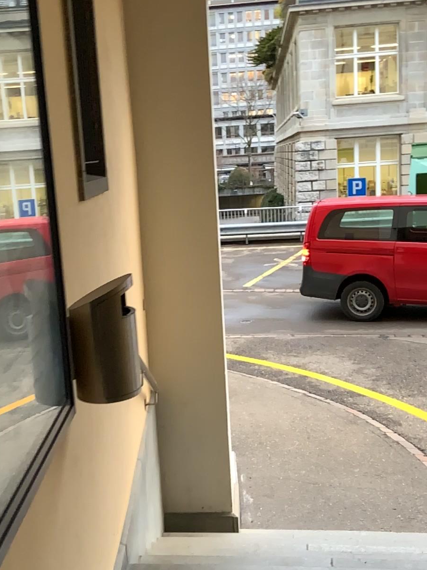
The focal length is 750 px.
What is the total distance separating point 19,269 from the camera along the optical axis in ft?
4.80

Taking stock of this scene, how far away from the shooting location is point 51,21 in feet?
6.51

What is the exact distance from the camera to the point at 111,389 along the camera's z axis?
203 cm

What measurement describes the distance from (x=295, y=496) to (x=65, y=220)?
313cm

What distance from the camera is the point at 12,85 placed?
4.80ft

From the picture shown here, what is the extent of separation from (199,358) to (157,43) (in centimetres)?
187

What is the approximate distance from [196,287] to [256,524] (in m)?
1.43

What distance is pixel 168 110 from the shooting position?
14.1 ft

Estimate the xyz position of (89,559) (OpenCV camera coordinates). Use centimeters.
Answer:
(-36, 79, 216)

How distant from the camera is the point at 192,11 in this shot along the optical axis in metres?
4.18

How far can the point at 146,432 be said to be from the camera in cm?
361

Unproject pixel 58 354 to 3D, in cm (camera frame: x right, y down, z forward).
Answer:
(-38, 17, 180)

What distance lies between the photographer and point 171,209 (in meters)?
4.38

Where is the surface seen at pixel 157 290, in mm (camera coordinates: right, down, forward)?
(-334, 35, 4431)

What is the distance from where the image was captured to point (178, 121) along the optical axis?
4.30 m

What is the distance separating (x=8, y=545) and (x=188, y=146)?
3204mm
